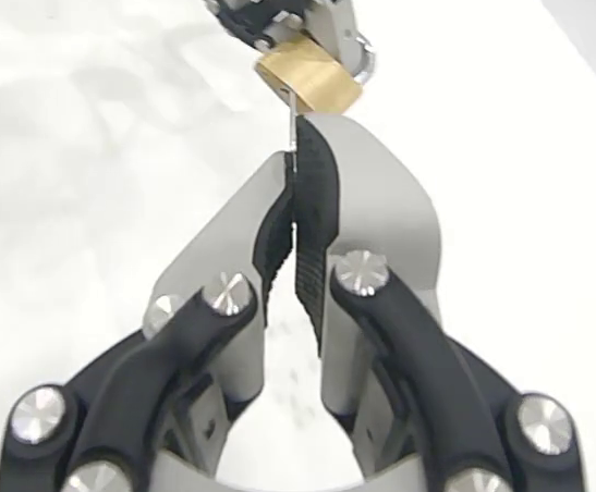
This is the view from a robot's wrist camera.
How far back from the lens is pixel x=123, y=169?
=> Somewhere near 36 centimetres.
How far back from the lens is pixel x=167, y=44?
=> Somewhere near 39 centimetres.
How far back from the lens is pixel x=145, y=217?
=> Somewhere near 35 centimetres.
How far back from the lens is pixel x=235, y=236?
=> Somewhere near 10 centimetres.
How far back from the lens is pixel x=386, y=282?
=> Somewhere near 9 centimetres.
